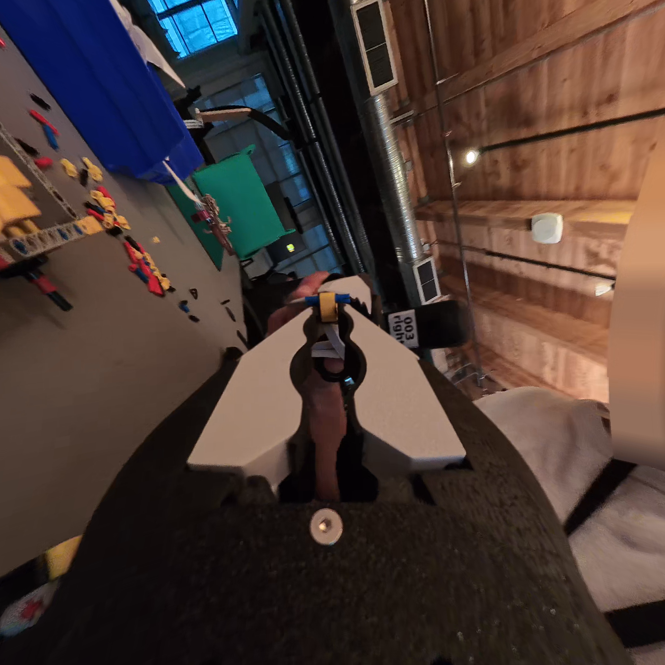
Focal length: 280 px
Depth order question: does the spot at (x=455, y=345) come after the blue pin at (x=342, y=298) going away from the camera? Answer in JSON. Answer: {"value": true}
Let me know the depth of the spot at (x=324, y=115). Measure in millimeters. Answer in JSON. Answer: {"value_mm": 4860}
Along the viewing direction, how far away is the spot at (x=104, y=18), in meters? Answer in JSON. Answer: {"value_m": 0.276}
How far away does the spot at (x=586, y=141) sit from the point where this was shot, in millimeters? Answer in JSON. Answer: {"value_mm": 2195}
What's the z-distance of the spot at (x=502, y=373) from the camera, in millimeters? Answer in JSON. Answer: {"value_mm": 4301}
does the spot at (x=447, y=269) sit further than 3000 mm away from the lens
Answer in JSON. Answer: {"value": true}
